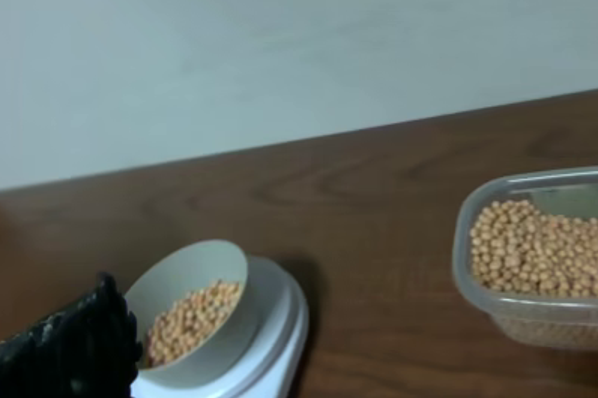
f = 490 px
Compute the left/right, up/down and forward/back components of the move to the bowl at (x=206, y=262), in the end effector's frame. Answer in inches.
Measured from the fingertips in gripper coordinates, the bowl at (x=206, y=262) lies 5.1 in to the left, 8.1 in down and 10.4 in forward.
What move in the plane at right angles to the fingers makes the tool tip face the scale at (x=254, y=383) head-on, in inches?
Adjust 2.9 in to the left and 9.6 in down.
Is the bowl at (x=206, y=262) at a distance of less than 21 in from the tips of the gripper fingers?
Yes.
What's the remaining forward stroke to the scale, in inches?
The scale is 7.0 in ahead.
